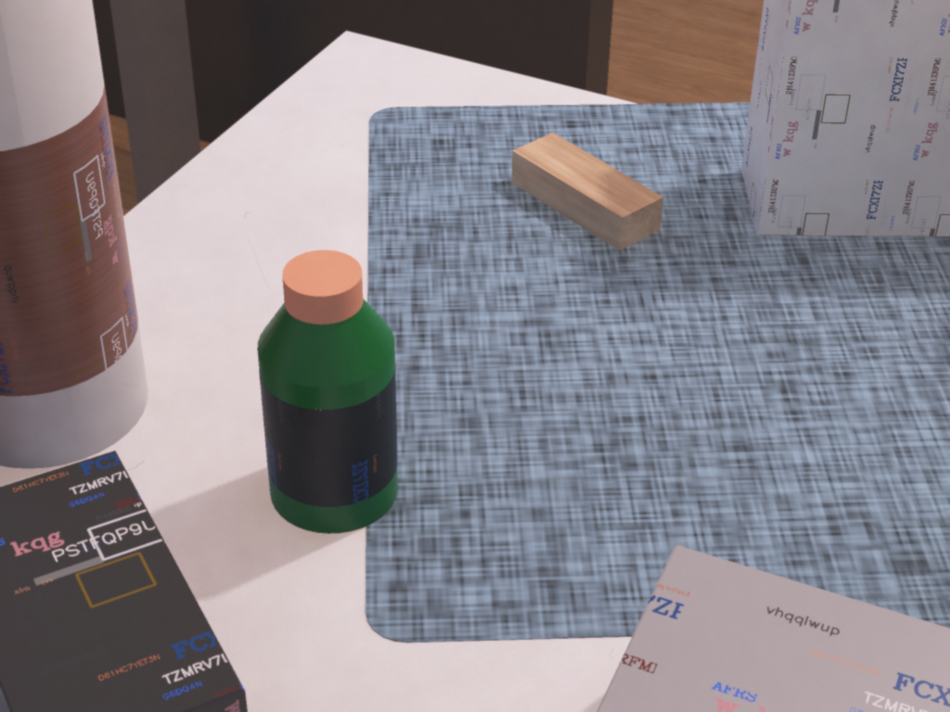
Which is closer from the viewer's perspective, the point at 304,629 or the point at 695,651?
the point at 695,651

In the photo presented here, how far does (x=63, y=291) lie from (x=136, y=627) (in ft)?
0.583

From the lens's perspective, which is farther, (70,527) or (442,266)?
(442,266)

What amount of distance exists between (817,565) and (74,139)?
0.334 m

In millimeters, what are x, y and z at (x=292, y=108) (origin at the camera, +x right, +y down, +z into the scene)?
(-104, -141, 931)

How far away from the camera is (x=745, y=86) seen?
7.973 feet

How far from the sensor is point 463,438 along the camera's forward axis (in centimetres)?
71.0

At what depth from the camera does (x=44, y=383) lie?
666 mm

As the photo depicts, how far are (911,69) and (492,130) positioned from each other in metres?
0.241

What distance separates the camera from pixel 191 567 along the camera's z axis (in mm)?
648

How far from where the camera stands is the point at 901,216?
0.828 m

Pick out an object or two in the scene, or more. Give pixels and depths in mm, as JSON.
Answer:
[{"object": "block", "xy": [587, 191], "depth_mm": 829}]

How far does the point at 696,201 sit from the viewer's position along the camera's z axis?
0.859m

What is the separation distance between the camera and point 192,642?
51.3 cm

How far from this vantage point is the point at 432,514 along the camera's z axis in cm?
67.3

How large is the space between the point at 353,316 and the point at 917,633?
23.3 cm

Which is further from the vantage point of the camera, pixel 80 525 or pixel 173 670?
pixel 80 525

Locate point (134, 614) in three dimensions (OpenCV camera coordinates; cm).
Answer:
(-10.9, 8.2, 52.2)
